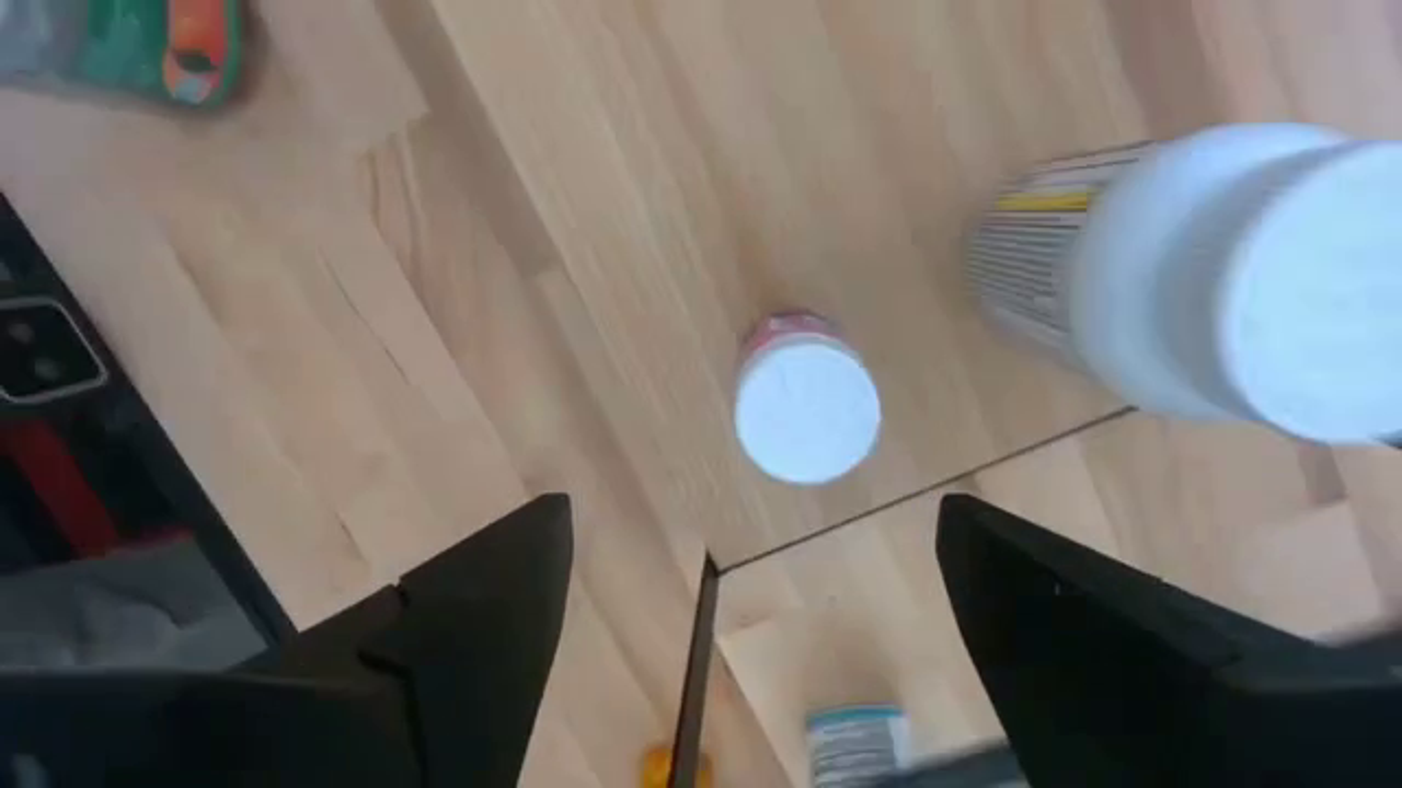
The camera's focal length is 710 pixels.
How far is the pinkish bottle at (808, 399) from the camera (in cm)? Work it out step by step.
Real size ≈ 3.8 cm
Edge pixels: (734, 399), (879, 399)
Apparent size = 879 − 734 = 145 px
Depth = focal length × real size ÷ apparent size = 710 × 3.8 ÷ 145 = 18.6 cm
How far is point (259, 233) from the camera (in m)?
0.313
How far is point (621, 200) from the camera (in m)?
0.253
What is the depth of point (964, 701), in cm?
34.3
